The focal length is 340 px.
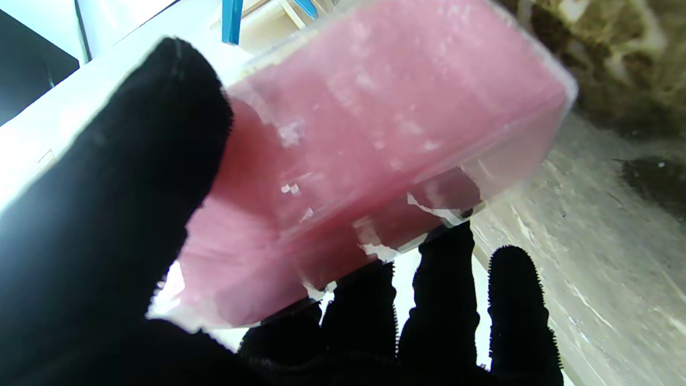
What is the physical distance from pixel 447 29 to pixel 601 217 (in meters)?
0.09

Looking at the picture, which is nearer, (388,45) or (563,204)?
(388,45)

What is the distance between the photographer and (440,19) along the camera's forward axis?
7.7 cm

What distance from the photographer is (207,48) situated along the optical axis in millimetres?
818

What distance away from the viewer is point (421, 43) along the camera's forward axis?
2.97 inches

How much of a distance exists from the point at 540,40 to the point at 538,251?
151 millimetres

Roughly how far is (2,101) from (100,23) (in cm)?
121.9

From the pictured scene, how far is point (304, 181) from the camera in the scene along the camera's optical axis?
6.9 cm

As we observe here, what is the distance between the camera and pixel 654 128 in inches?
3.06

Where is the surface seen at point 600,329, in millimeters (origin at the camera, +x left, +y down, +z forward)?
(-148, 79, 193)

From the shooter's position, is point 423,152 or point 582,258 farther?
point 582,258

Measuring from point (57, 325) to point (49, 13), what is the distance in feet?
11.81

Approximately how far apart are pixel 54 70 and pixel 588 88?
3894mm

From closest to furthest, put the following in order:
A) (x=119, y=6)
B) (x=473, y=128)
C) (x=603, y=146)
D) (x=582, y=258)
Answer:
(x=473, y=128) < (x=603, y=146) < (x=582, y=258) < (x=119, y=6)

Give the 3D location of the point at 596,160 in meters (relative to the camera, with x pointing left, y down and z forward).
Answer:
(-0.079, -0.010, 0.104)

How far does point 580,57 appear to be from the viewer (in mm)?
85

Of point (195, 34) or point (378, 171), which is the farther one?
point (195, 34)

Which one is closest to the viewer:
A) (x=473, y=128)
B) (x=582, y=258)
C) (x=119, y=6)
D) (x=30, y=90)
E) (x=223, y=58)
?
(x=473, y=128)

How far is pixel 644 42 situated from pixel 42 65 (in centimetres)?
391.0

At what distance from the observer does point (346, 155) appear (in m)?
0.07

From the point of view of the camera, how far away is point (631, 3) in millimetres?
65

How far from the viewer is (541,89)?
6.6cm

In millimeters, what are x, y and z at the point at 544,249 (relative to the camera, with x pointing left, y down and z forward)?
(-116, 33, 195)
